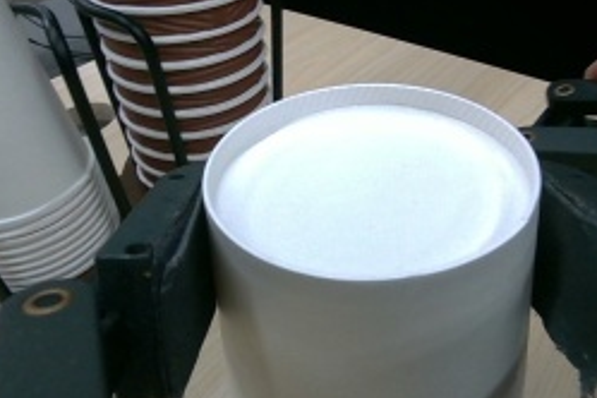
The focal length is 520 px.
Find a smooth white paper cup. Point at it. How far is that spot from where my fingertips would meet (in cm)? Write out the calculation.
Where the fingertips would meet: at (372, 193), depth ≈ 11.4 cm
Smooth white paper cup: at (372, 181), depth ≈ 9.0 cm
Forward = object depth − fingertip depth = 9.0 − 11.4 = -2.4 cm
Right of the fingertips ≈ -0.2 cm
Down from the fingertips ≈ -0.4 cm
Distance = √(forward² + right² + down²) = √((-2.4)² + (-0.2)² + (-0.4)²) = 2.4 cm
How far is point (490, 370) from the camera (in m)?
0.082
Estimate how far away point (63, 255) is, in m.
0.251
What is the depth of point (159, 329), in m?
0.072
